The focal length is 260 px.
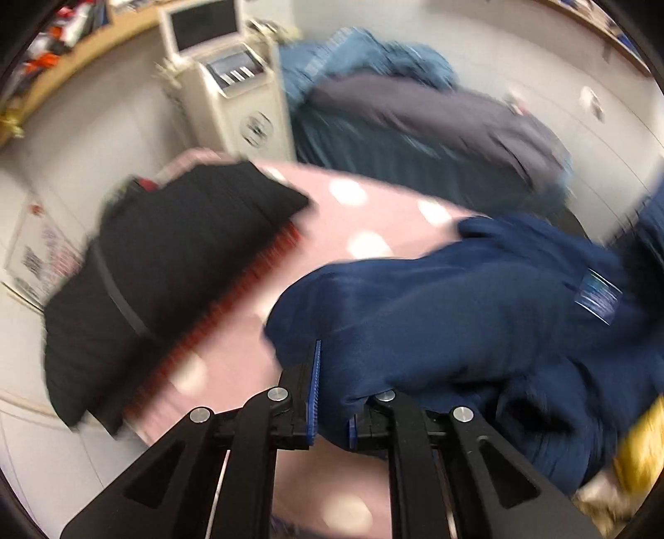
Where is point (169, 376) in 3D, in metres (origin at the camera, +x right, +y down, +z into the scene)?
(-0.322, 0.193, 0.404)

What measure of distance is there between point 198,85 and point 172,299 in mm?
869

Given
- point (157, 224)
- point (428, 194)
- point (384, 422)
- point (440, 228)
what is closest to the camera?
point (384, 422)

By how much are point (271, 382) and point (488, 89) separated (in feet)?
5.599

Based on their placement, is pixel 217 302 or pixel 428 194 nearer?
pixel 217 302

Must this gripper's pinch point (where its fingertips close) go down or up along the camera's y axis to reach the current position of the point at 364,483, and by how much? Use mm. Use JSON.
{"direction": "down", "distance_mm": 299}

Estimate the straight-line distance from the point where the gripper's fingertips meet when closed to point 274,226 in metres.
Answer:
0.332

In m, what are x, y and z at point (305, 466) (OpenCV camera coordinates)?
(-0.043, 0.305, 0.329)

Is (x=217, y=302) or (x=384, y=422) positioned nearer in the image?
(x=384, y=422)

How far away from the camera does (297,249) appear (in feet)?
1.769

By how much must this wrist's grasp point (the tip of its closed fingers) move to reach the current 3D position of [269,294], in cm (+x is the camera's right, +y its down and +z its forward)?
(-12.3, -0.6, 36.0)

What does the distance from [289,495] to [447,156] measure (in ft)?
3.790

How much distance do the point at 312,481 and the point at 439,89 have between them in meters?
1.619

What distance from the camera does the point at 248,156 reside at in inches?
40.51

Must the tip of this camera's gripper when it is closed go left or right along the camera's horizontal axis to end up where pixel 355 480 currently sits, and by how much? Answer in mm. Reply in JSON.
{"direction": "right", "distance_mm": 40}

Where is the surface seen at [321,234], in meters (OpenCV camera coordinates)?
(-0.023, -0.099, 0.556)

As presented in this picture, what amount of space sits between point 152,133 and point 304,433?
1.511 m

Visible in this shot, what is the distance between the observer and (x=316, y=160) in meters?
1.525

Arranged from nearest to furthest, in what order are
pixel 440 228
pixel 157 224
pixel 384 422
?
pixel 384 422, pixel 157 224, pixel 440 228

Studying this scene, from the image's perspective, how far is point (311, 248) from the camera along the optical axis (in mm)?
539

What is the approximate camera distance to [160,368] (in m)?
0.383

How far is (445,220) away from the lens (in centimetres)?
56.0

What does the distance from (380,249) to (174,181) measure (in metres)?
0.498

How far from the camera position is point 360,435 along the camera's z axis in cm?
6.6

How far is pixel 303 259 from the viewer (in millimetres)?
527

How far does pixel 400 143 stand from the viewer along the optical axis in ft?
3.265

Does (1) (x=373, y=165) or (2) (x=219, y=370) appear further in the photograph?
(1) (x=373, y=165)
